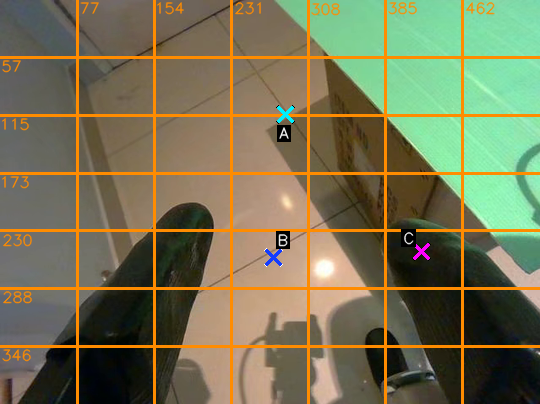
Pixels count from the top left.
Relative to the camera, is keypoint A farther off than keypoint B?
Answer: Yes
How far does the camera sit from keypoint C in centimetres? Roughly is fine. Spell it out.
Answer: Eight centimetres
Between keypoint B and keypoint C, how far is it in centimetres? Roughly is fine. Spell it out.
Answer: Seventy-one centimetres
